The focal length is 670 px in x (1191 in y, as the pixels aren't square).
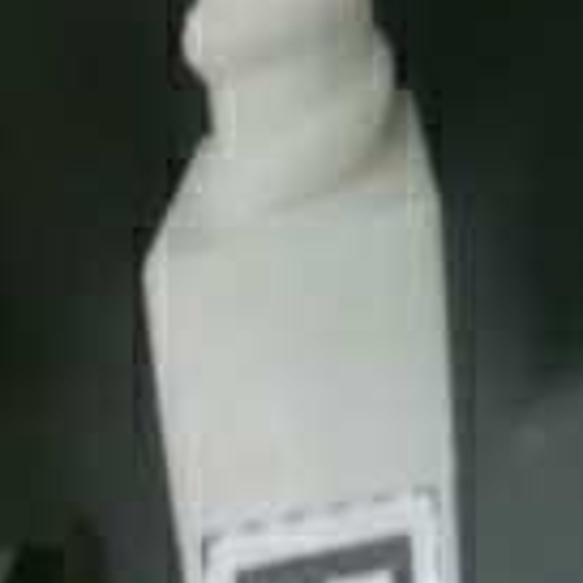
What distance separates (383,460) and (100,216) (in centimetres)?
4.9

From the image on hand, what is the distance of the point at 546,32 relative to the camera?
0.090 m

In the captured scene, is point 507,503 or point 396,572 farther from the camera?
point 507,503

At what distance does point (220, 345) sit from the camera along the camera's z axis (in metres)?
0.069

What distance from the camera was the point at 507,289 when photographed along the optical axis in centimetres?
9.7

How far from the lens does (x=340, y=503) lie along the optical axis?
72 mm

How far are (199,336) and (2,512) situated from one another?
0.183 feet

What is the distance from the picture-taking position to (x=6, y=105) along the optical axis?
3.81 inches

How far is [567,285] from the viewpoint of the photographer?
9.7cm

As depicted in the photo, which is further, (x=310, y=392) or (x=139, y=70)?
(x=139, y=70)

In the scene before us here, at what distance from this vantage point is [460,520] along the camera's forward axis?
105 mm

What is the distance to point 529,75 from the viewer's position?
3.58 inches

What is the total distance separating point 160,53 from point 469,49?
1.67 inches

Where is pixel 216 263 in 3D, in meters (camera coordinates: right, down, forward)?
(-0.007, -0.002, 0.068)

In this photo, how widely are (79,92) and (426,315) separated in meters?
0.054

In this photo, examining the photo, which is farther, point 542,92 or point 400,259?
point 542,92

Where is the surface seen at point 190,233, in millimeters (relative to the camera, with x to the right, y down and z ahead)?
(-10, -3, 71)

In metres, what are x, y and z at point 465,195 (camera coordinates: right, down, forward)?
(0.025, -0.008, 0.095)

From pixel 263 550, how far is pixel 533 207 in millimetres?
48

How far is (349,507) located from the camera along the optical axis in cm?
7.2
